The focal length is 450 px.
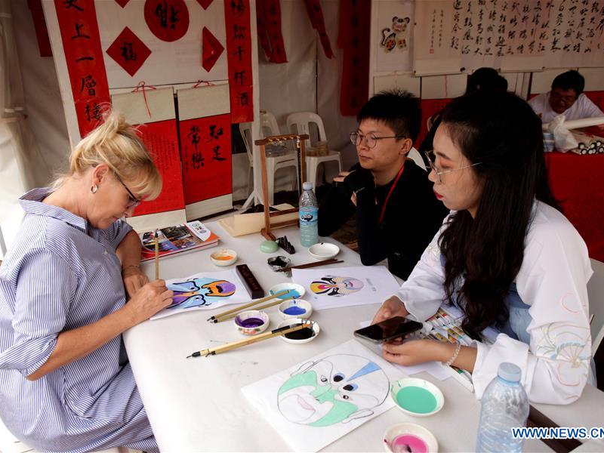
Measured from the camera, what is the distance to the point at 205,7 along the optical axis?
11.1 feet

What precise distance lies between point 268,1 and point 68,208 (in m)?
3.65

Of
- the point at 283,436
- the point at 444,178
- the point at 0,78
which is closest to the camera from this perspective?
the point at 283,436

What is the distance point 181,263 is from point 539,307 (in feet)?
4.05

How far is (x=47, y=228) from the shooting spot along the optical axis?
121 centimetres

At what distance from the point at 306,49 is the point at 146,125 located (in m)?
2.33

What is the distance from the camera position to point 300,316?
4.40ft

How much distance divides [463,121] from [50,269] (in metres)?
1.14

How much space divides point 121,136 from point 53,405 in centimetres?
79

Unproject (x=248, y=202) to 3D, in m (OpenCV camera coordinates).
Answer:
(-0.50, -0.22, 4.14)

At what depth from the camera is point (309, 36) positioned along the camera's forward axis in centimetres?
492

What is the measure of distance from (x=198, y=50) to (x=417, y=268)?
2733 millimetres

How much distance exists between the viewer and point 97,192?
1.32 metres

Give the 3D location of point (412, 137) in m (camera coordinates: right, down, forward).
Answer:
(0.50, -0.41, 2.05)

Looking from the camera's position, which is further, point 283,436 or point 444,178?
point 444,178

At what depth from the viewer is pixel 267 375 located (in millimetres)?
1103

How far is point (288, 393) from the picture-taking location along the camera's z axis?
1033 millimetres

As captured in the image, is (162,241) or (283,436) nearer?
(283,436)

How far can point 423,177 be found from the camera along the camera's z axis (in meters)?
2.04

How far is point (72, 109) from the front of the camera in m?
2.96

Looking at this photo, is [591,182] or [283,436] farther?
[591,182]

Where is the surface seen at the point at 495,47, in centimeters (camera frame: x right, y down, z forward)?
(217, -201, 505)

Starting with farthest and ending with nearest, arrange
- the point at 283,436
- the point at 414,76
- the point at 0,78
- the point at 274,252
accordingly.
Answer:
the point at 414,76
the point at 0,78
the point at 274,252
the point at 283,436
